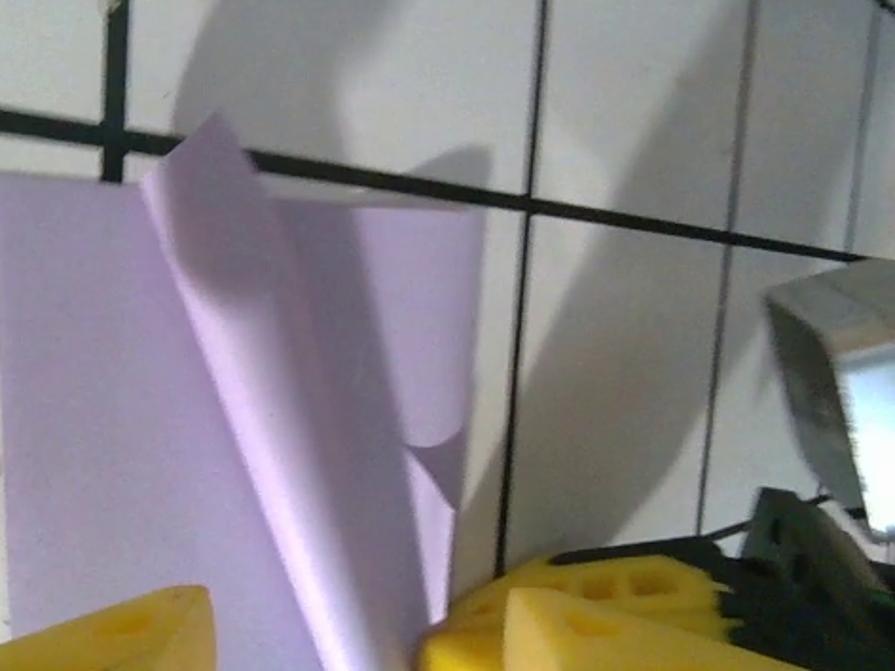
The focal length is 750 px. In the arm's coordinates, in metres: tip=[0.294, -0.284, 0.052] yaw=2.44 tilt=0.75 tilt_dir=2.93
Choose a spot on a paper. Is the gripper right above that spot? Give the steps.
Paper: pixel (237, 368)
Going straight down, the gripper lands at: (181, 516)
Error right in the picture ≈ 0.008 m
Error up in the picture ≈ 0.026 m
Picture right, in the arm's axes = (cos(yaw), sin(yaw)) = (cos(2.44), sin(2.44)) = (-0.764, 0.645)
Picture up, in the arm's axes = (-sin(yaw), cos(yaw)) = (-0.645, -0.764)
Move = error right × picture right + error up × picture up = 0.008 × (-0.764, 0.645) + 0.026 × (-0.645, -0.764) = (-0.023, -0.015) m
Target = tip + move = (0.294, -0.284) + (-0.023, -0.015) = (0.271, -0.299) m
Distance to move = √((-0.023)² + (-0.015)²) = 0.027 m
Lined up (within 0.02 m)? 0.027 ≥ 0.02, so no
